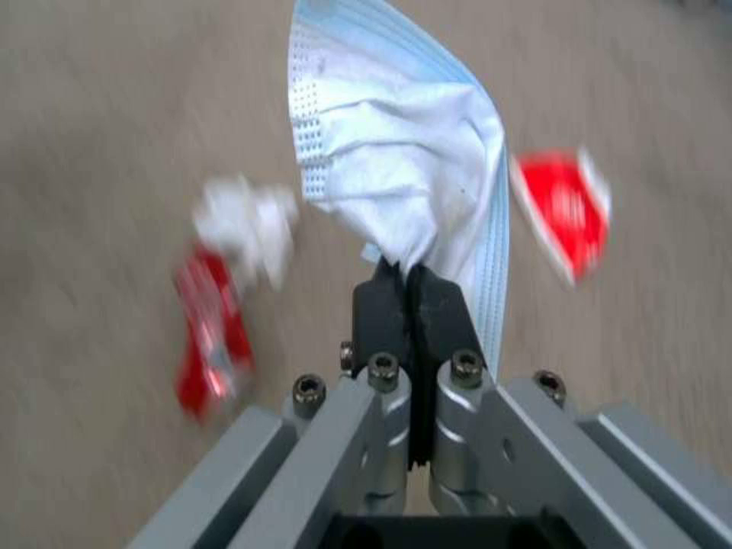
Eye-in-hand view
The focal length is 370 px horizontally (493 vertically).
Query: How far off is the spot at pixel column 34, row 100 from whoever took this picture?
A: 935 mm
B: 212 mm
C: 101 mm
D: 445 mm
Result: D
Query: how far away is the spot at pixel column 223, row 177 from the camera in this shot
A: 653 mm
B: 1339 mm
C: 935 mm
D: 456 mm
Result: D
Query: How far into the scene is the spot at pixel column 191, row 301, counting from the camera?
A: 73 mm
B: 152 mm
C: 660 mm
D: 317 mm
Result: D
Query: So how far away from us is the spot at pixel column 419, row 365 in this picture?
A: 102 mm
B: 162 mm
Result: A
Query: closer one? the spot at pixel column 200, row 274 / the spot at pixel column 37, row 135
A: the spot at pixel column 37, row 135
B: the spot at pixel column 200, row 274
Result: B
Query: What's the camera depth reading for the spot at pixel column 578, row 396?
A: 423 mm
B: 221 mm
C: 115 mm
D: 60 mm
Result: A
